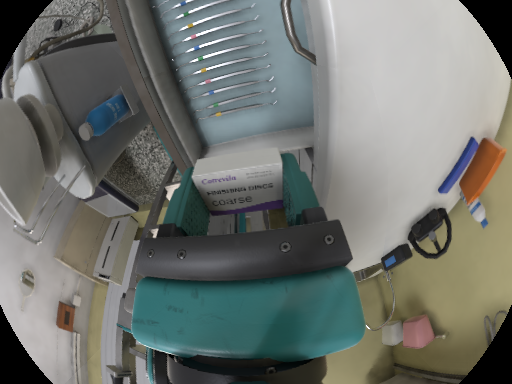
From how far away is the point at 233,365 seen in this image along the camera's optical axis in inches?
1.24

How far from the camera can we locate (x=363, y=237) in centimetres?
29.5

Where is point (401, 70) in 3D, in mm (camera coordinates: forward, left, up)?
(76, -122, 102)

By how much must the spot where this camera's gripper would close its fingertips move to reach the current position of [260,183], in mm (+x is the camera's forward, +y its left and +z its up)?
(-19, -14, -5)

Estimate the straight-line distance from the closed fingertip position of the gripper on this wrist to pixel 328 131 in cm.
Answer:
8.6

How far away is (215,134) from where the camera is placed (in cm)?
34.0

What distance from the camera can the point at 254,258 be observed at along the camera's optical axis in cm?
6.0

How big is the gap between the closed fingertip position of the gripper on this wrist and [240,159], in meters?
0.024

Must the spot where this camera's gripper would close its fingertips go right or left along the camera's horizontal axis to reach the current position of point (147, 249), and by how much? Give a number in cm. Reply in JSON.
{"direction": "left", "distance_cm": 4.1}

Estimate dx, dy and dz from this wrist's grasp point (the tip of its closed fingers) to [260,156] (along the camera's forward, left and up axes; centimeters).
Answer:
(-2.2, -1.4, 1.3)

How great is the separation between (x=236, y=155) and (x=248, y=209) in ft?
0.143

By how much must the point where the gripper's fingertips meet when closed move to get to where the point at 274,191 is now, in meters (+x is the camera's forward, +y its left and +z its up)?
(-0.012, -0.024, -0.010)

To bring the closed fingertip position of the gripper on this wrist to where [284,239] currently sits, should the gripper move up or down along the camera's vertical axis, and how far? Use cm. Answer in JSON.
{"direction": "down", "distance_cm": 2.9}

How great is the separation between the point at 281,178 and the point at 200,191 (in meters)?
0.056

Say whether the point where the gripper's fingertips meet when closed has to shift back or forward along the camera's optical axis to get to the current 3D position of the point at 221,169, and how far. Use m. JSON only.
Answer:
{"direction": "back", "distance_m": 0.026}

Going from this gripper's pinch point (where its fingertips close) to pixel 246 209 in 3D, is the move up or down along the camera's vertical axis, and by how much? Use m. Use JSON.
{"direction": "down", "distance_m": 0.024}

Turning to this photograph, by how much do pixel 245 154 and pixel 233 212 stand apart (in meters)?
0.048

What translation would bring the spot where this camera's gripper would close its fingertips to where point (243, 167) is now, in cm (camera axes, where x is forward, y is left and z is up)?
(-2.8, -0.3, 0.5)

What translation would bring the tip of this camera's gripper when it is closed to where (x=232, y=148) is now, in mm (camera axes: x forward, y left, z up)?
(206, 37, 79)

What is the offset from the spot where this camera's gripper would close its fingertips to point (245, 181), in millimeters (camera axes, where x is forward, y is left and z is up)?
(-21, -4, -4)
